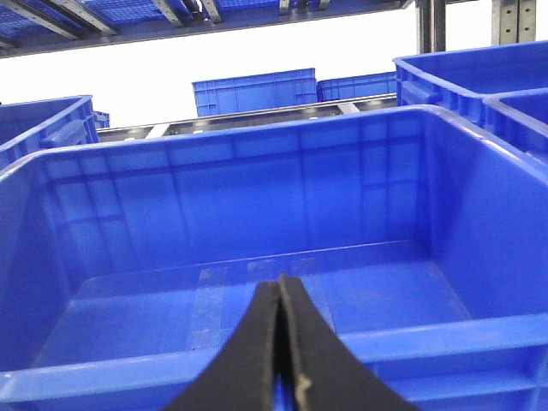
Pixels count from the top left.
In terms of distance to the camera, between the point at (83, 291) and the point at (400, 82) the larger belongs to the point at (400, 82).
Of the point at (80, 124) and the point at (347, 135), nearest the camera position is the point at (347, 135).
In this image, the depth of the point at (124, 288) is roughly 46.7 centimetres.
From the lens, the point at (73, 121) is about 63.3 centimetres away.
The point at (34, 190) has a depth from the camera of 41.8 centimetres.
